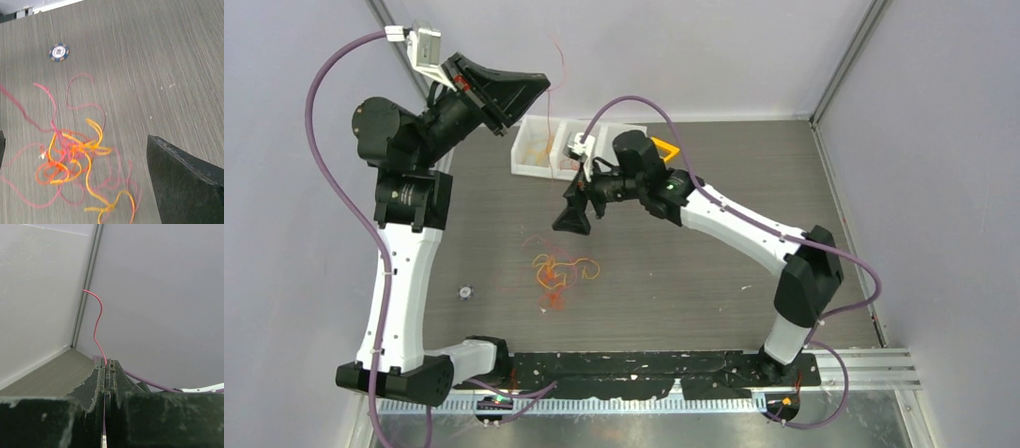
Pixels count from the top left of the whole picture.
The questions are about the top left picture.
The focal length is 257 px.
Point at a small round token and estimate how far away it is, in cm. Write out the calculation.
Pixel: (60, 52)
Endpoints: (50, 57), (69, 47)
Span in the image = √((69 − 50)² + (57 − 47)²) = 21 px
Actual span ≈ 4.2 cm
Distance from the camera = focal length × actual span ÷ span in the image = 257 × 4.2 ÷ 21 = 51.4 cm
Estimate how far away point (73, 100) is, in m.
0.460
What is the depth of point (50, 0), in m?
0.626
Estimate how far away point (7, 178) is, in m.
0.433
